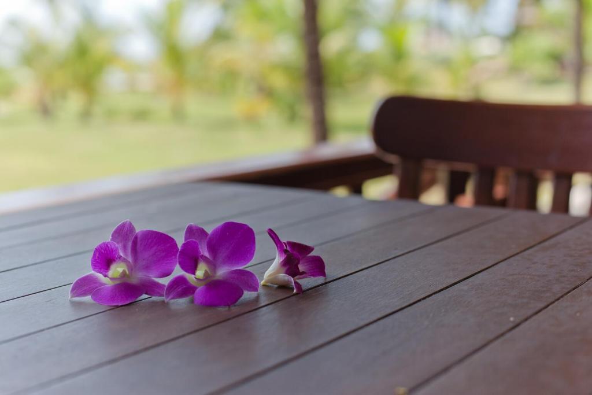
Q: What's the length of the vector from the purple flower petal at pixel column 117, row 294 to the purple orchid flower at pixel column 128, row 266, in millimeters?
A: 16
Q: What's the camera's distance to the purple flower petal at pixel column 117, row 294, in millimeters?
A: 554
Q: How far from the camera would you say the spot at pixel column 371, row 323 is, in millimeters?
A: 522
